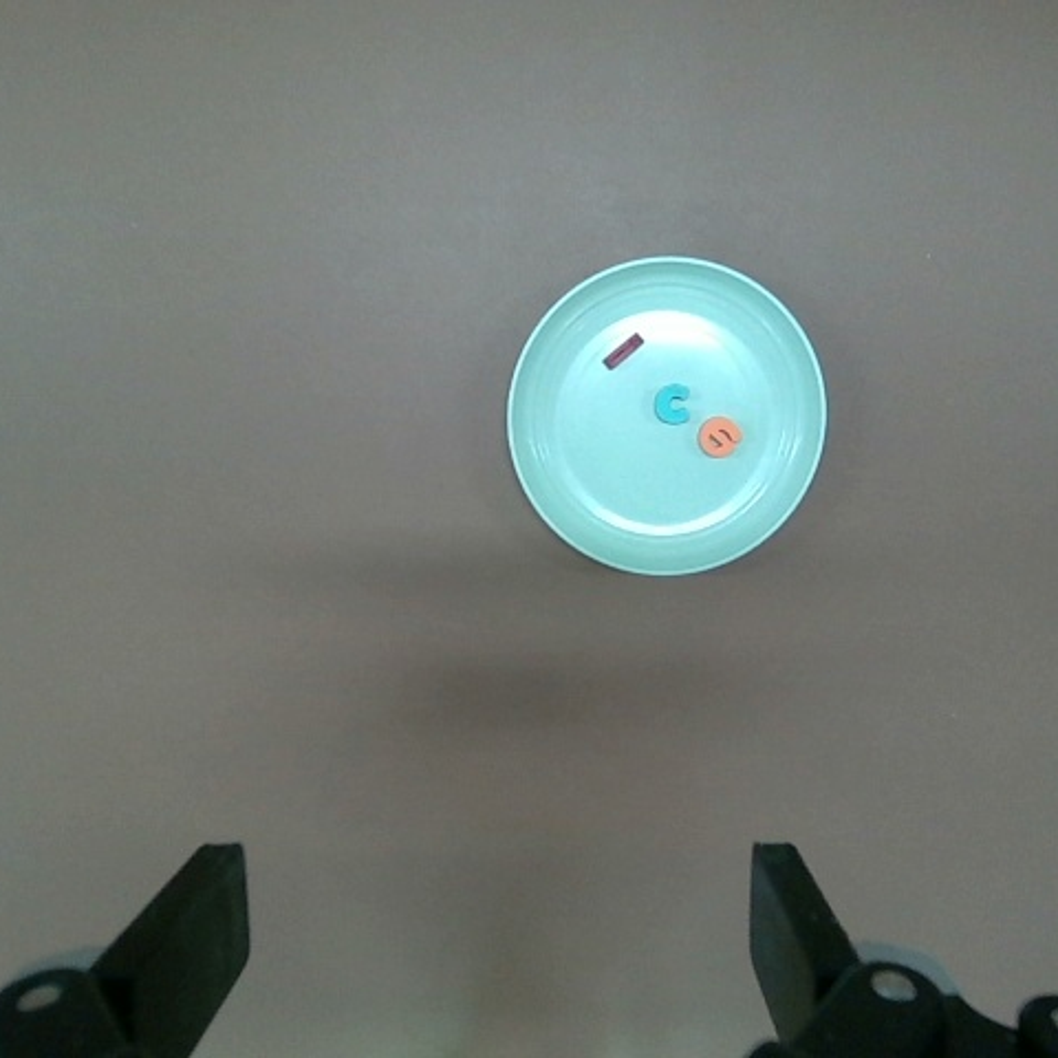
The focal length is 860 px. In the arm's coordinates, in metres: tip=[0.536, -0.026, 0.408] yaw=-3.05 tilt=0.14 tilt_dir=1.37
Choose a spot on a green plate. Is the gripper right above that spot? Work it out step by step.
Green plate: pixel (596, 474)
Spot straight below the gripper: (565, 498)
Gap right in the image ≈ 0.019 m
Gap up in the image ≈ 0.014 m
Image right, in the arm's axes = (cos(yaw), sin(yaw)) = (cos(-3.05), sin(-3.05)) = (-0.996, -0.091)
Image up, in the arm's axes = (-sin(yaw), cos(yaw)) = (0.091, -0.996)
Move = gap right × image right + gap up × image up = 0.019 × (-0.996, -0.091) + 0.014 × (0.091, -0.996) = (-0.018, -0.016) m
Target = tip + move = (0.536, -0.026) + (-0.018, -0.016) = (0.518, -0.042) m
Distance to move = √((-0.018)² + (-0.016)²) = 0.024 m
Lined up (within 0.02 m)? 0.024 ≥ 0.02, so no
